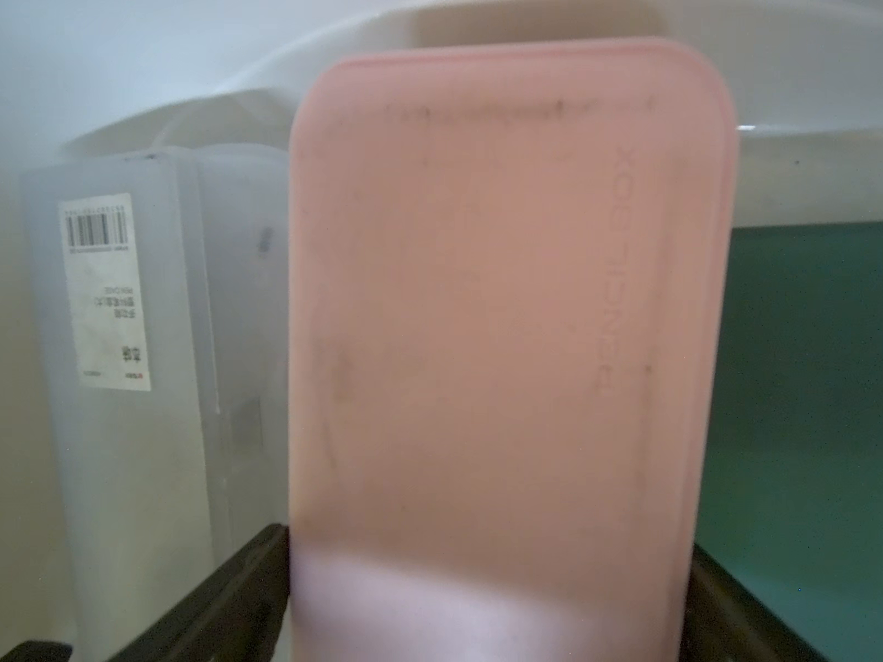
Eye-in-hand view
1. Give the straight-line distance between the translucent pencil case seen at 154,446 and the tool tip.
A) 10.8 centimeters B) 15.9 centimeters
A
